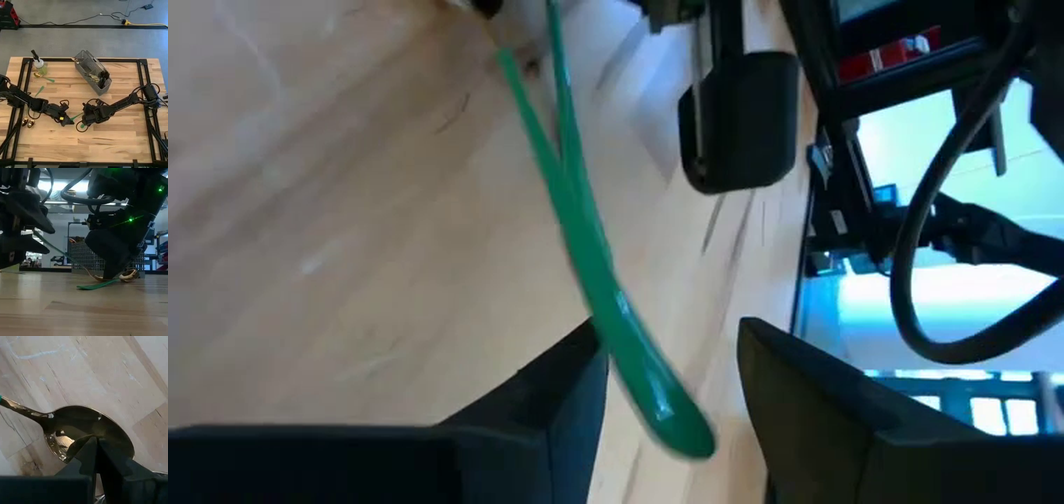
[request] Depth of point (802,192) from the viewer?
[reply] Roughly 18.1 inches.
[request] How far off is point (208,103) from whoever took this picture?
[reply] Roughly 3.8 inches.
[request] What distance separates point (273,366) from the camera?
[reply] Roughly 4.0 inches.
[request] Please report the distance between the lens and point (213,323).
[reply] Roughly 3.7 inches.
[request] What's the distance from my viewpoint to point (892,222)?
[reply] Roughly 26.1 inches.
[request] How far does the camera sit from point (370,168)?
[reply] Roughly 4.8 inches.
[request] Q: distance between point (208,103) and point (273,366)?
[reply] Roughly 2.3 inches.
